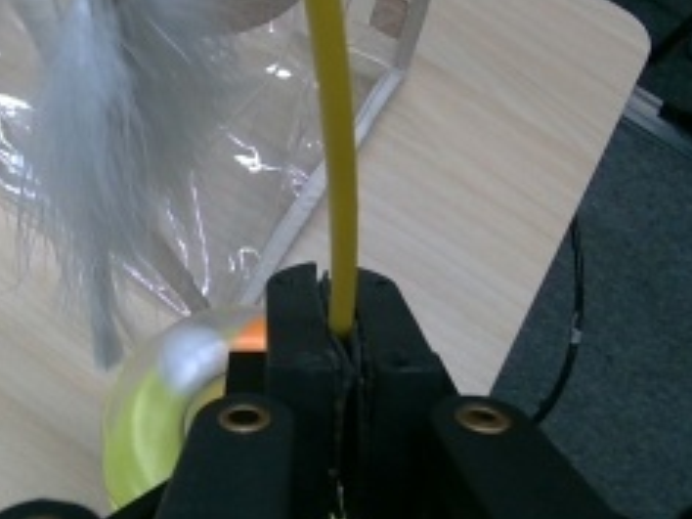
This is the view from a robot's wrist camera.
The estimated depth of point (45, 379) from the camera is 0.278 m.
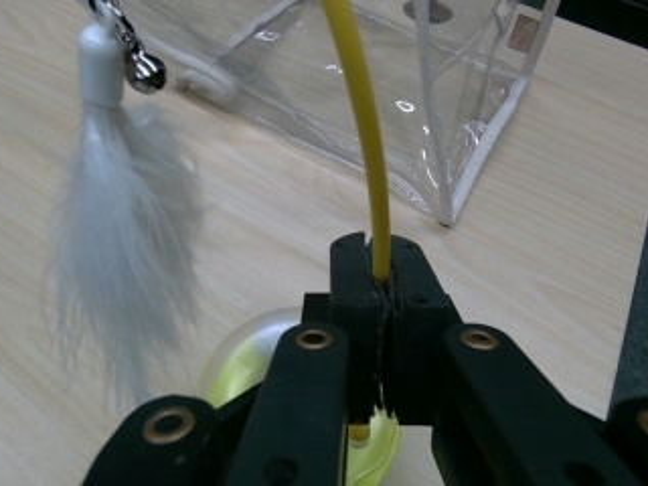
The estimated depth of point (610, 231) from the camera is 0.307 m.
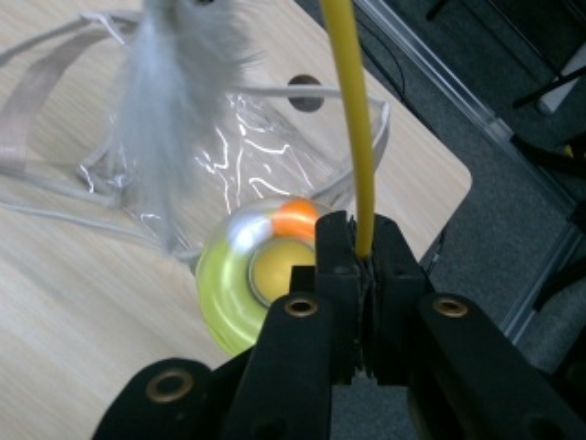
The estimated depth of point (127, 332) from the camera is 0.428 m.
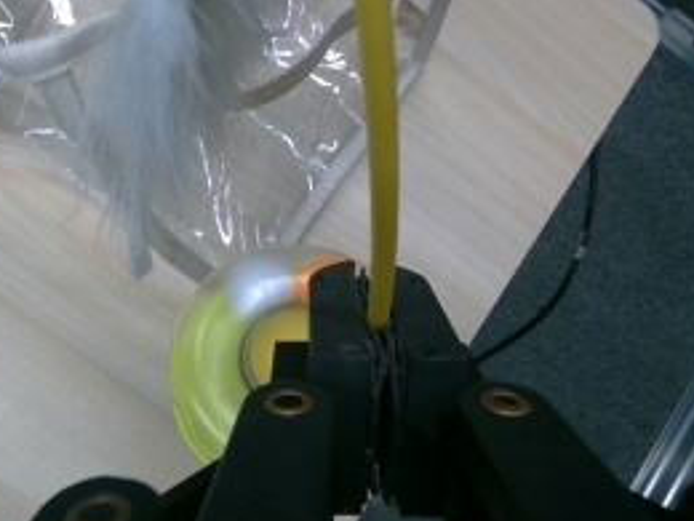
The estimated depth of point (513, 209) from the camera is 0.383 m.
